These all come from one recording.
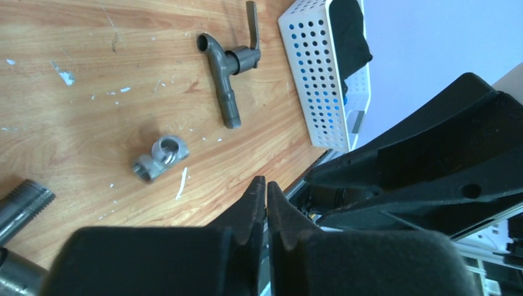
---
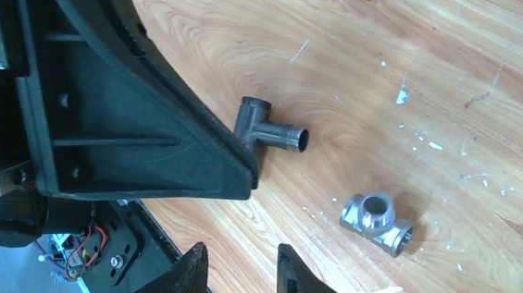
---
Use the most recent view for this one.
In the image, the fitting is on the right.
